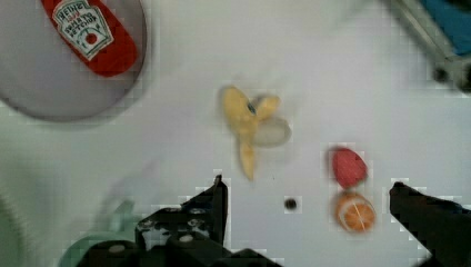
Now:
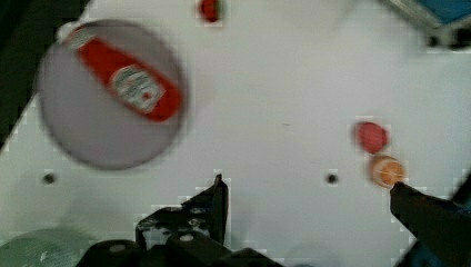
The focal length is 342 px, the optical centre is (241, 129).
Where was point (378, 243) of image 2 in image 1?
out of view
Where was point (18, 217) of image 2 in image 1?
out of view
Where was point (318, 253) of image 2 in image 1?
out of view
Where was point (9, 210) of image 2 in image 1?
out of view
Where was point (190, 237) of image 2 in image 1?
on the gripper
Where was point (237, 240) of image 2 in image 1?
hidden
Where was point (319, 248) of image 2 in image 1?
out of view
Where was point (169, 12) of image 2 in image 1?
out of view
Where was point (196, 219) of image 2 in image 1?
on the gripper
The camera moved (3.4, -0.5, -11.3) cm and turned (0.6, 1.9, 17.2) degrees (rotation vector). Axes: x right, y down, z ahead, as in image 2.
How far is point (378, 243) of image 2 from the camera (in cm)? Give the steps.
Match in image 1: out of view, so can't triangulate
Depth by eye ≈ 57.1 cm
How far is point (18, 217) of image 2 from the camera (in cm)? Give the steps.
Match in image 1: out of view, so can't triangulate
Depth by eye ≈ 57.6 cm
